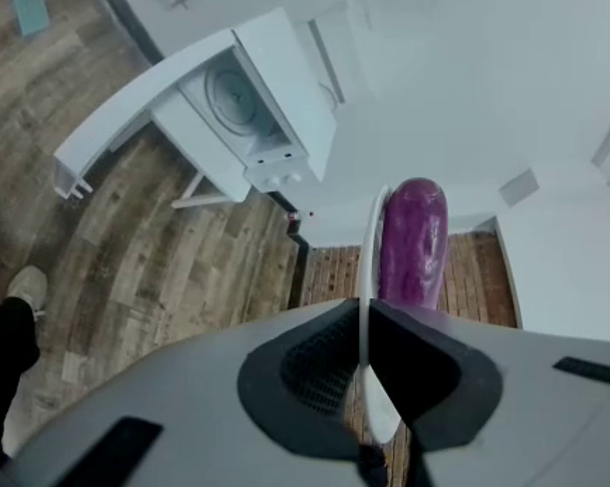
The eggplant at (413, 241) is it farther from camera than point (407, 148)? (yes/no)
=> No.
